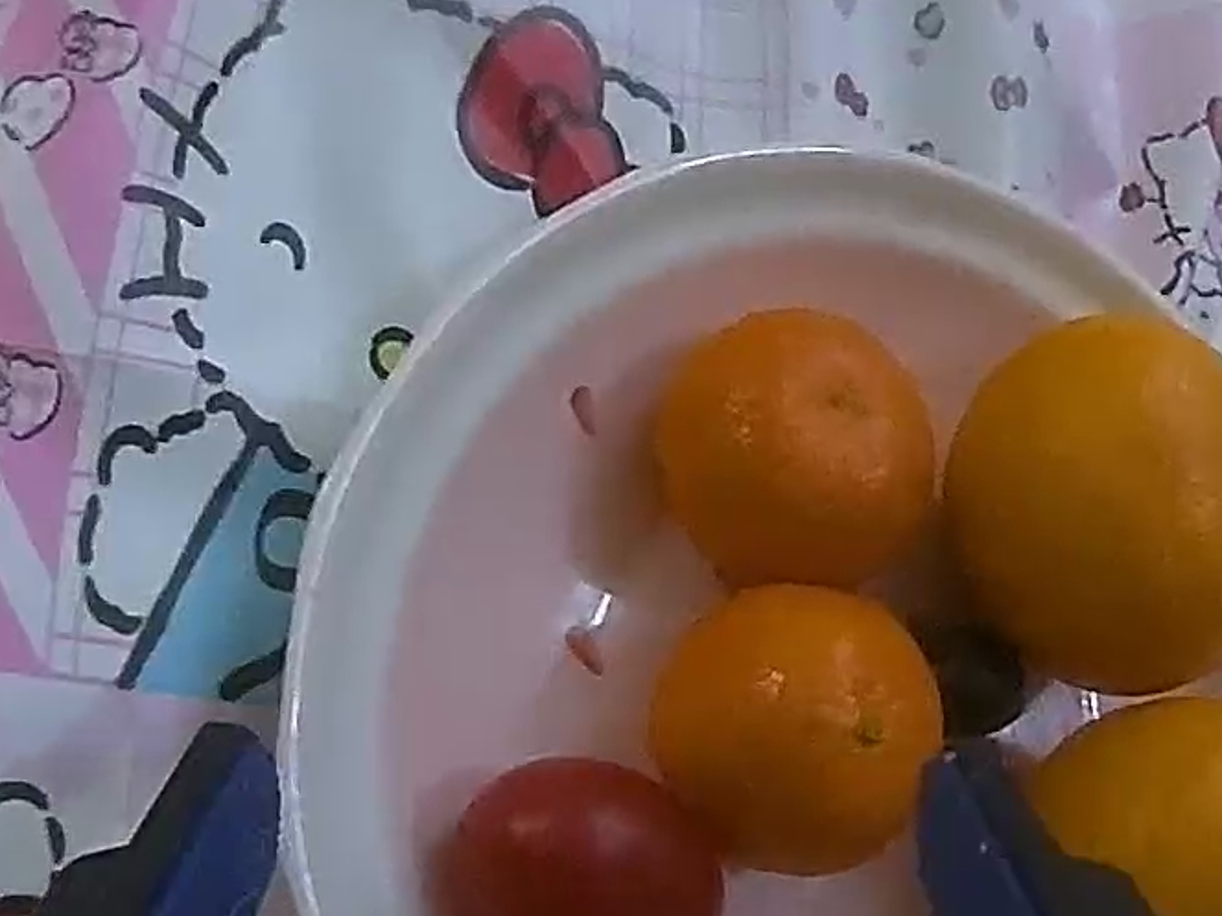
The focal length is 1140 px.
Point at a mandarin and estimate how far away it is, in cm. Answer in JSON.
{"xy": [795, 719], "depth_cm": 14.8}
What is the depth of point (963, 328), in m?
0.199
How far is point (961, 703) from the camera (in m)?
0.176
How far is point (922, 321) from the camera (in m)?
0.198
